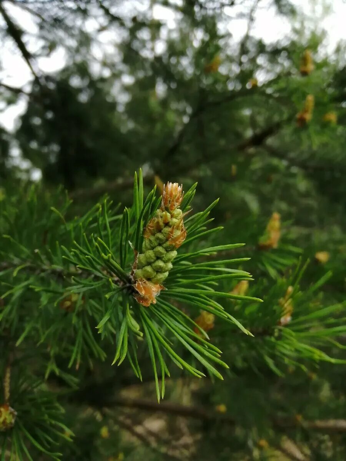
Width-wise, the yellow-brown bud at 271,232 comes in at 1.1 cm.
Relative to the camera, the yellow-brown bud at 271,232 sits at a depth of 36.6 cm.
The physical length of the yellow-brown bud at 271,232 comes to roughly 2.7 cm.
